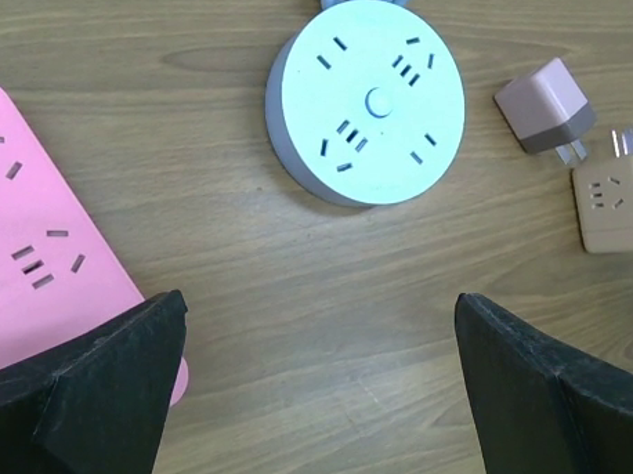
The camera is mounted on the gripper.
Suppose a hand passes sideways just in front of the lens, blocking the pink triangular power strip later than the round white socket hub. From which side, right or left, did it enter? Answer: right
Does nudging the pink triangular power strip on its left side, as the camera sees it, move it farther or closer, relative to the round white socket hub? Answer: closer
